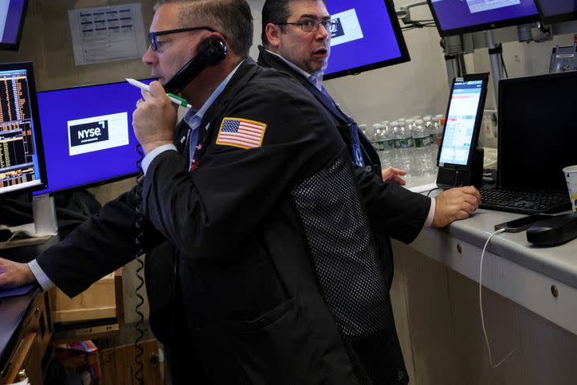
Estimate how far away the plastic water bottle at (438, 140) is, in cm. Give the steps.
Edges: (438, 114), (434, 172)
Physical span ≈ 24.9 cm
Span in pixels = sqrt((438 - 434)^2 + (172 - 114)^2) = 58 px
Focal length ≈ 680 px
Distance = focal length * physical span / span in pixels = 680 * 24.9 / 58 = 291.9 cm
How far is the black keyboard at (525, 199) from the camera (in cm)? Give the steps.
Edges: (481, 199), (571, 204)
Physical span ≈ 23.5 cm
Span in pixels = sqrt((571 - 481)^2 + (204 - 199)^2) = 90 px
Distance = focal length * physical span / span in pixels = 680 * 23.5 / 90 = 177.6 cm
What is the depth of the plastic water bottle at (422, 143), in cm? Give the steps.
Edges: (418, 118), (426, 173)
Physical span ≈ 22.9 cm
Span in pixels = sqrt((426 - 418)^2 + (173 - 118)^2) = 56 px
Distance = focal length * physical span / span in pixels = 680 * 22.9 / 56 = 278.1 cm
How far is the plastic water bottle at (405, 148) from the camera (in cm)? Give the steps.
Edges: (401, 119), (407, 176)
Physical span ≈ 24.2 cm
Span in pixels = sqrt((407 - 401)^2 + (176 - 119)^2) = 57 px
Distance = focal length * physical span / span in pixels = 680 * 24.2 / 57 = 288.7 cm
